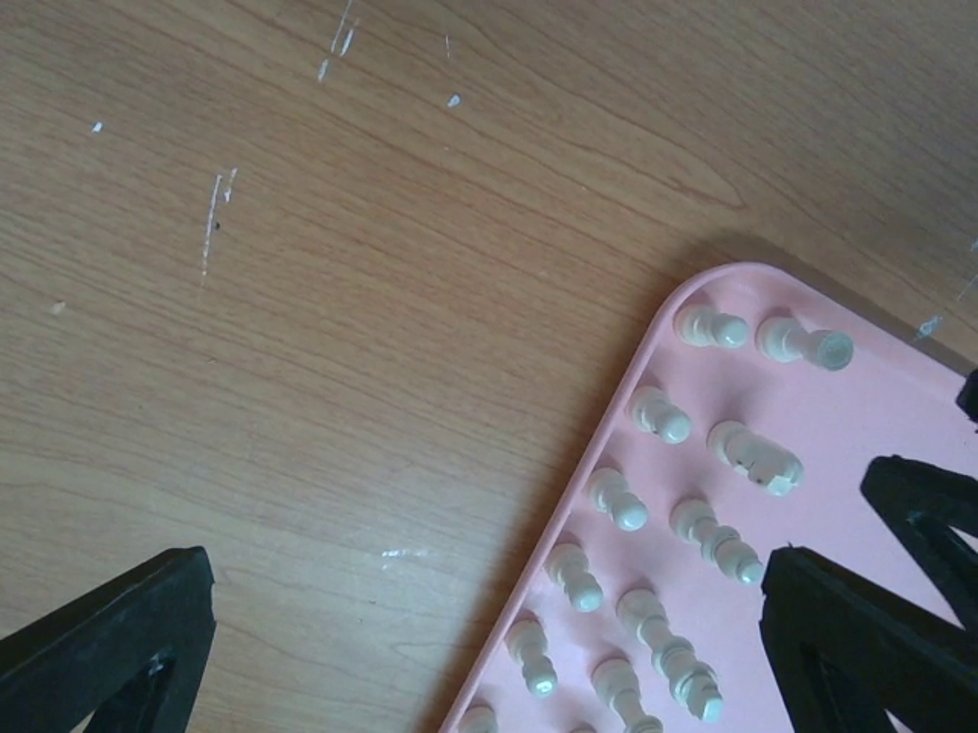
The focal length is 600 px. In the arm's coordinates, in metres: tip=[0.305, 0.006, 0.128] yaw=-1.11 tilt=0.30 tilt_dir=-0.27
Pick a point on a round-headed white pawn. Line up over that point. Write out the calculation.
Round-headed white pawn: at (700, 324)
Spot straight below the gripper: (419, 400)
Offset right in the picture: about 0.094 m
Offset up in the picture: about 0.026 m
Picture right, in the arm's axes = (cos(yaw), sin(yaw)) = (cos(-1.11), sin(-1.11)) = (0.445, -0.896)
Picture up, in the arm's axes = (-sin(yaw), cos(yaw)) = (0.896, 0.445)
Move = offset right * picture right + offset up * picture up = 0.094 * (0.445, -0.896) + 0.026 * (0.896, 0.445) = (0.065, -0.073) m
Goal = tip + move = (0.305, 0.006) + (0.065, -0.073) = (0.370, -0.067) m
Distance to move = sqrt(0.065^2 + (-0.073)^2) = 0.098 m
Lined up before the move (within 0.02 m)? 0.098 >= 0.02, so no
